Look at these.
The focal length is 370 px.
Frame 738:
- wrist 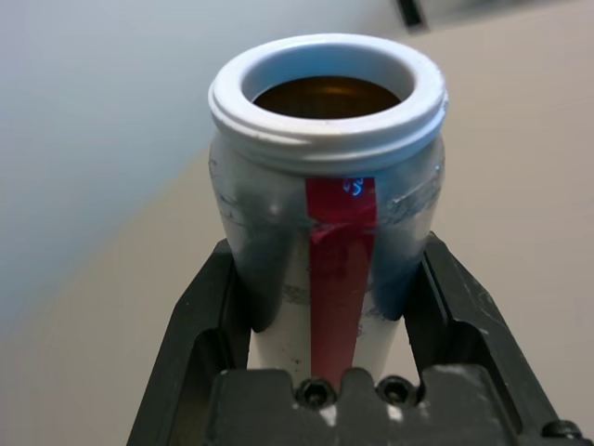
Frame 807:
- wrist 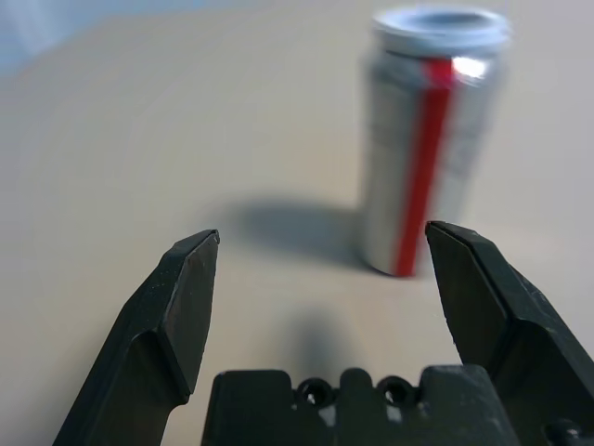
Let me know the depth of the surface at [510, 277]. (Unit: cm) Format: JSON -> {"answer_cm": 8.2}
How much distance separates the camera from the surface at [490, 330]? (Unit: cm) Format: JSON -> {"answer_cm": 7.9}
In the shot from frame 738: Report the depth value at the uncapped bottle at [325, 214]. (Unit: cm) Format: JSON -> {"answer_cm": 6.4}
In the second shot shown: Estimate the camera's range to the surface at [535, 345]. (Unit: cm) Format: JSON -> {"answer_cm": 7.0}
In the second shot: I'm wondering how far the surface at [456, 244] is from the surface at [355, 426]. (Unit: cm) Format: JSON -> {"answer_cm": 6.2}
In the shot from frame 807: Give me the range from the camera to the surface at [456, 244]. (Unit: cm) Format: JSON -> {"answer_cm": 10.0}
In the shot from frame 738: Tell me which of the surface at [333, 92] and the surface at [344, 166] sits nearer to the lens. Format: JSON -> {"answer": "surface at [344, 166]"}
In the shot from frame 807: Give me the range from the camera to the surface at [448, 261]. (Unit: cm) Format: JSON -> {"answer_cm": 10.3}
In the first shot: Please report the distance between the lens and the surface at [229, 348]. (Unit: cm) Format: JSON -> {"answer_cm": 8.1}
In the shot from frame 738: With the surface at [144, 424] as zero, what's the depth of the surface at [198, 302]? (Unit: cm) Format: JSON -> {"answer_cm": 2.0}
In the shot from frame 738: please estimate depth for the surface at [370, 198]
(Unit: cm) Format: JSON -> {"answer_cm": 6.3}
